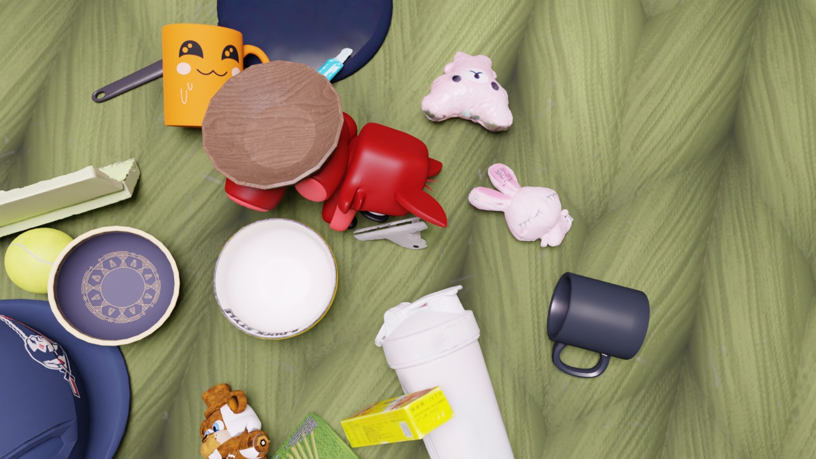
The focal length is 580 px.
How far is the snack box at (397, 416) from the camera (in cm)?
52.9
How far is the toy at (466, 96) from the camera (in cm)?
63.6
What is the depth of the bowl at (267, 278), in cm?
58.5
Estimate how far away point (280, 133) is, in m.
0.47
